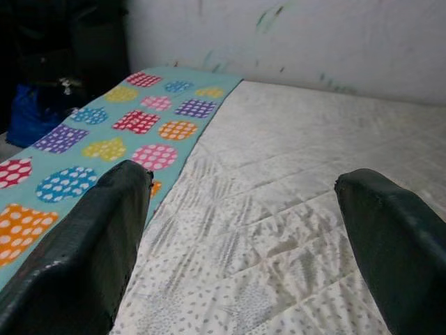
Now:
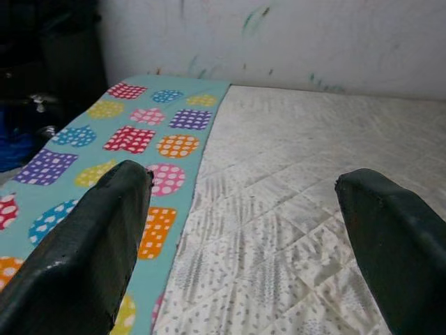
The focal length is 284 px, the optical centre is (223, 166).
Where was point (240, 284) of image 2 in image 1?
[200, 247]
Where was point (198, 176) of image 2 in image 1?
[189, 158]
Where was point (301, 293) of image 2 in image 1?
[252, 261]
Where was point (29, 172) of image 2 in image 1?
[46, 142]
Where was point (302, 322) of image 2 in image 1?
[245, 284]
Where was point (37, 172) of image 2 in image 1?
[53, 142]
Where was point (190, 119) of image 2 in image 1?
[195, 108]
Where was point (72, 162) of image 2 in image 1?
[83, 137]
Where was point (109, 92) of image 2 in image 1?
[128, 80]
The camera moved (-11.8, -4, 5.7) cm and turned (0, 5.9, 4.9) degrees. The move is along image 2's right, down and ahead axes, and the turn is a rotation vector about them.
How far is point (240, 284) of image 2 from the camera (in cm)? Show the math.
Match in image 1: (200, 247)
Lens distortion: small
Corrected for the turn = (200, 247) rotated by (0, -5.9, -4.9) degrees = (177, 251)
Shift in x = 177 − 240 = -63 px
Pixels from centre = 177 − 223 = -46 px
Depth = (focal length × move right − pixels from centre × move ahead) ÷ shift = (284 × (-11.8) − (-46) × 5.7) ÷ (-63) = (-3351.2 − (-262.2)) ÷ (-63) = -3089 ÷ (-63) = 49.0 cm
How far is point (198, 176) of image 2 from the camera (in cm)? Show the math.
Match in image 1: (189, 158)
Lens distortion: small
Corrected for the turn = (189, 158) rotated by (0, -5.9, -4.9) degrees = (158, 162)
Shift in x = 158 − 198 = -40 px
Pixels from centre = 158 − 223 = -65 px
Depth = (focal length × move right − pixels from centre × move ahead) ÷ shift = (284 × (-11.8) − (-65) × 5.7) ÷ (-40) = (-3351.2 − (-370.5)) ÷ (-40) = -2980.7 ÷ (-40) = 74.5 cm
